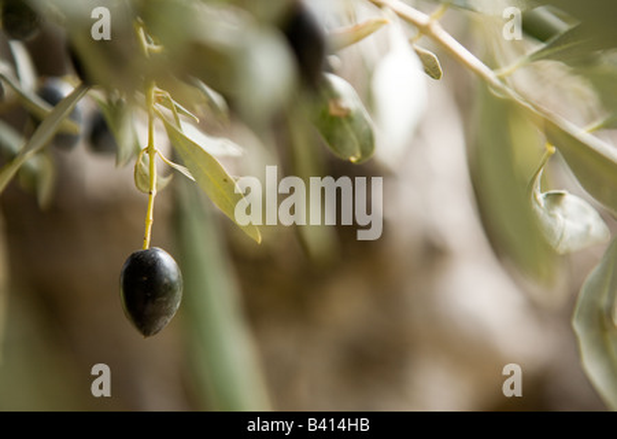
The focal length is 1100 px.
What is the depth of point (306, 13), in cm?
20.7
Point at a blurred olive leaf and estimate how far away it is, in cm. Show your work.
Location: (507, 188)
Endpoints: (483, 87), (529, 276)
Size in the image = √((529 − 483)² + (276 − 87)²) = 195 px
Physical size ≈ 4.4 cm
Depth = focal length × physical size ÷ size in the image = 1100 × 4.4 ÷ 195 = 24.8 cm
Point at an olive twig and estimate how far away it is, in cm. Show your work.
Location: (151, 165)
Endpoints: (148, 247), (151, 81)
Size in the image = √((151 − 148)² + (247 − 81)²) = 166 px
Physical size ≈ 3.6 cm
Depth = focal length × physical size ÷ size in the image = 1100 × 3.6 ÷ 166 = 23.9 cm
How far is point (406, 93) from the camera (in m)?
0.312
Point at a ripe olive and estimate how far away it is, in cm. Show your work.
Location: (151, 290)
Endpoints: (150, 335), (152, 247)
Size in the image = √((152 − 150)² + (335 − 247)²) = 88 px
Physical size ≈ 1.9 cm
Depth = focal length × physical size ÷ size in the image = 1100 × 1.9 ÷ 88 = 23.8 cm
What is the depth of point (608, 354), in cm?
25.7
